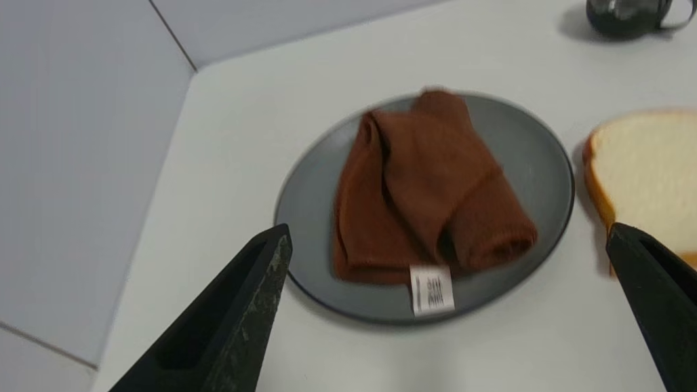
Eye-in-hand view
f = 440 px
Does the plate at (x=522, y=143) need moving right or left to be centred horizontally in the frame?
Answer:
left
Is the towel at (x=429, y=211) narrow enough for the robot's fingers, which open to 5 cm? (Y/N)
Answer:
N
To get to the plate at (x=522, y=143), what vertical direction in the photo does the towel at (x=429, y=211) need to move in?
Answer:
up
